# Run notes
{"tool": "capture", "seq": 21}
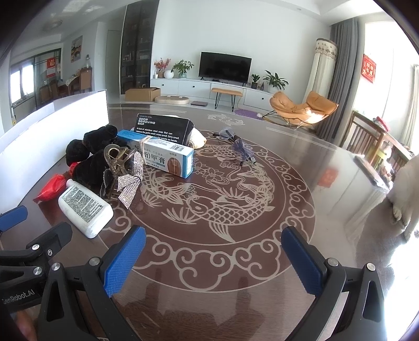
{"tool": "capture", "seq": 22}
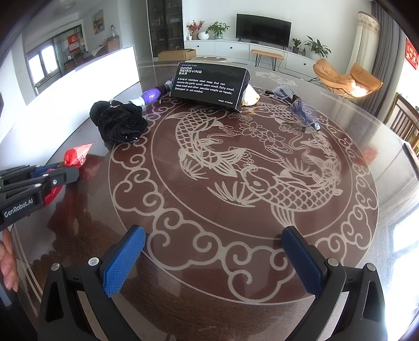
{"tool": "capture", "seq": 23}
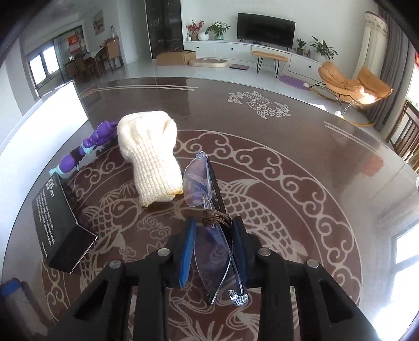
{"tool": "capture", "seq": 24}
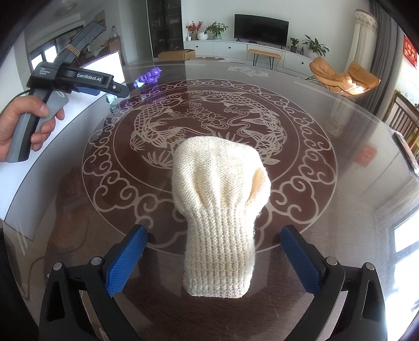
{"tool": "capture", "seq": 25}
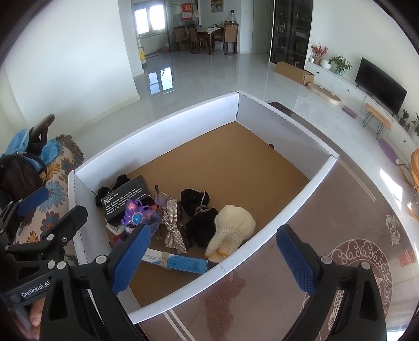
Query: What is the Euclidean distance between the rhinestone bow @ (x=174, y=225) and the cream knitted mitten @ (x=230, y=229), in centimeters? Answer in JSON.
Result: {"result_cm": 8.3}
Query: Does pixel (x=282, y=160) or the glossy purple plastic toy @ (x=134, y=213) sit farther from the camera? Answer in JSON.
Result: {"result": "pixel (x=282, y=160)"}
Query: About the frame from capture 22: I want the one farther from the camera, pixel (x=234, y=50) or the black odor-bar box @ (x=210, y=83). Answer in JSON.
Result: {"result": "pixel (x=234, y=50)"}
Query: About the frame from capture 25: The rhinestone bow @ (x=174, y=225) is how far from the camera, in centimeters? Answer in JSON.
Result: {"result_cm": 22.6}
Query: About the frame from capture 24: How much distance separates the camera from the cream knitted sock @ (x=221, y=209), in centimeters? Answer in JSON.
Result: {"result_cm": 8.7}
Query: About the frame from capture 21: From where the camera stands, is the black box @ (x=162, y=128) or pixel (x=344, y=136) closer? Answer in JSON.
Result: {"result": "black box @ (x=162, y=128)"}
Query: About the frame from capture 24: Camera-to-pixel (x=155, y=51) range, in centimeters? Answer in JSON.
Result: {"result_cm": 245.2}
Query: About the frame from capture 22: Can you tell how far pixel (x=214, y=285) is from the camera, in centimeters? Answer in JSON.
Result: {"result_cm": 9.3}
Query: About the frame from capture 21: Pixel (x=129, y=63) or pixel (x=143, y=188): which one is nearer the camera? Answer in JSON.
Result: {"result": "pixel (x=143, y=188)"}
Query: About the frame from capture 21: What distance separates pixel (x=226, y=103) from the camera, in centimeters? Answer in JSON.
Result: {"result_cm": 256.7}
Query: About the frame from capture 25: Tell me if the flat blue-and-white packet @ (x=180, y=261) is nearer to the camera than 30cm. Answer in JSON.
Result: {"result": true}
